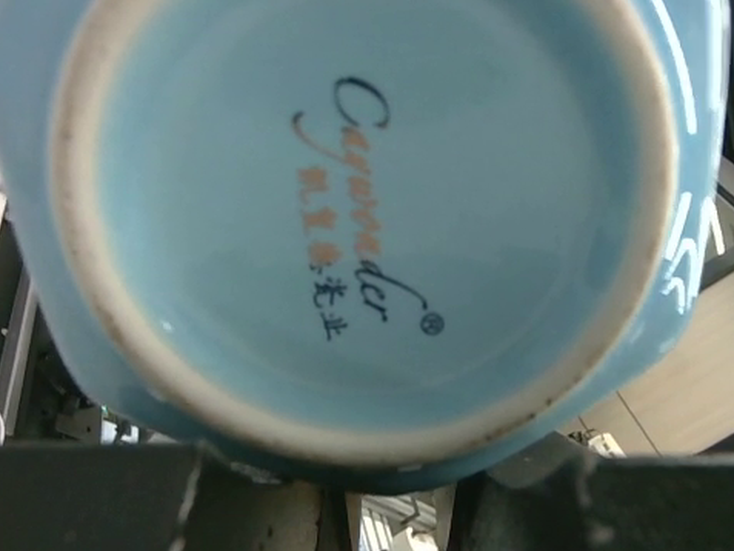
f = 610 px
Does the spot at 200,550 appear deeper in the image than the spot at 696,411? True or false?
False.

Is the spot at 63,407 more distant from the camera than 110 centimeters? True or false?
False.

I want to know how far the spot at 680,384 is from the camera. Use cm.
Approx. 334.9 centimeters.

